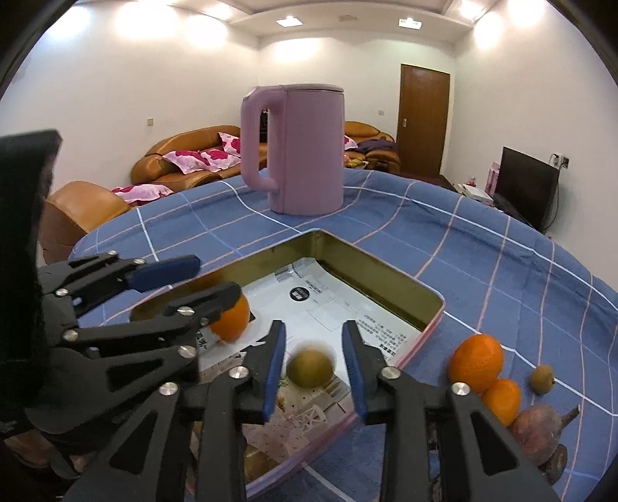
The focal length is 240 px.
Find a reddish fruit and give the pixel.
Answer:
(537, 432)

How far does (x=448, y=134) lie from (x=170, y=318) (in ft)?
14.984

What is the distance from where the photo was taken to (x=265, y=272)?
22.8cm

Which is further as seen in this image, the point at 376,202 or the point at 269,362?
the point at 376,202

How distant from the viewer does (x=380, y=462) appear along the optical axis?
0.103 m

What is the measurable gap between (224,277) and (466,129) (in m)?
3.708

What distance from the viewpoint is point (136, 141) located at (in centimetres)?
179.1

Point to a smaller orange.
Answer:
[501, 399]

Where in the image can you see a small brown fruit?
[540, 379]

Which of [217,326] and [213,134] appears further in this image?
[213,134]

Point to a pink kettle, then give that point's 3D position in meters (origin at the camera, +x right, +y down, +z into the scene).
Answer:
(305,151), at (-0.010, -0.171, 0.326)

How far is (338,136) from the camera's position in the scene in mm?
335

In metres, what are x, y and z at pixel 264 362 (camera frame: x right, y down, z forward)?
(-0.018, 0.037, 0.084)

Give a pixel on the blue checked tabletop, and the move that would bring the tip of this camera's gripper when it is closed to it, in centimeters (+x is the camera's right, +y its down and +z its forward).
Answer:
(483,247), offset (24.2, -6.2, 14.3)

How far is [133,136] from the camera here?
1.723 meters

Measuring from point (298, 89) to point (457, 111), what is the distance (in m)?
4.009

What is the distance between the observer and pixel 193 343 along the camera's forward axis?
3.66 inches

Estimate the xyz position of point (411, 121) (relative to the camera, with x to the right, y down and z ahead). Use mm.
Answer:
(1713, -2476, 3265)

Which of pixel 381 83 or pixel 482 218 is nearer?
pixel 482 218

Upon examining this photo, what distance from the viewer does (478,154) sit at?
2.129 meters

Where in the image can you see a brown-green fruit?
(310,367)

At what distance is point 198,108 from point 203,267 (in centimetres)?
336.3

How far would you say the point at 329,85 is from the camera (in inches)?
10.87
